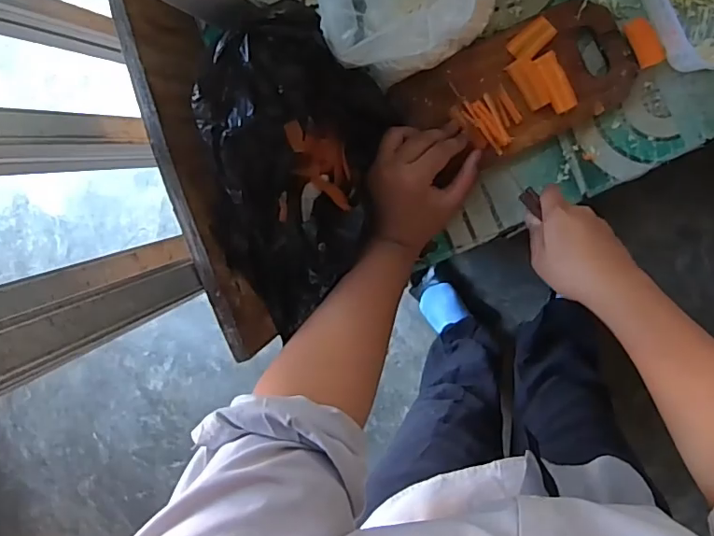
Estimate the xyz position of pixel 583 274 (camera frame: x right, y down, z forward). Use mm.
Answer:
(181, 9, 436)

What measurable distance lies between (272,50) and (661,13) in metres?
0.346

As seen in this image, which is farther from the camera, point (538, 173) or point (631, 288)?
point (538, 173)

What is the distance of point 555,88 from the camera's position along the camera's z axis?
48.9 centimetres

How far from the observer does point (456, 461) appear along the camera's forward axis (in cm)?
66.8

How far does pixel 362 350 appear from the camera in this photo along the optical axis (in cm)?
45.1

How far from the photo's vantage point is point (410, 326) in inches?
53.44

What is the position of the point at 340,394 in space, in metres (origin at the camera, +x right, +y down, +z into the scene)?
(-0.012, 0.095, 0.421)

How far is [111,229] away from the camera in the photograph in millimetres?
1463

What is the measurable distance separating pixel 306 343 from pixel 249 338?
2.11 inches

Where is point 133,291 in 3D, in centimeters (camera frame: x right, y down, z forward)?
(-14.9, 1.9, 36.4)

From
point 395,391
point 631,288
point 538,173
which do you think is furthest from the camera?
point 395,391

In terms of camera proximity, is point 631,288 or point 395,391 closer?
point 631,288

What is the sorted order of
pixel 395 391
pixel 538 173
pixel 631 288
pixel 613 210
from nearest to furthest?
pixel 631 288 < pixel 538 173 < pixel 613 210 < pixel 395 391

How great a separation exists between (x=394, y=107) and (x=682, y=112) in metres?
0.294

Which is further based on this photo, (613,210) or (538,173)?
(613,210)

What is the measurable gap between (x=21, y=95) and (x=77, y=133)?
5.376 ft

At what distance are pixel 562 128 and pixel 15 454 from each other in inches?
79.31

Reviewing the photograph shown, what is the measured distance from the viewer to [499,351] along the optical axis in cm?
118.1

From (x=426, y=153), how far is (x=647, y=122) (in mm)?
229

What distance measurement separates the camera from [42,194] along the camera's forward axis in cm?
151.6

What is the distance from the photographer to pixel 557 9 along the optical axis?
50.3cm

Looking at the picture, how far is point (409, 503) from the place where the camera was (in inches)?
19.89
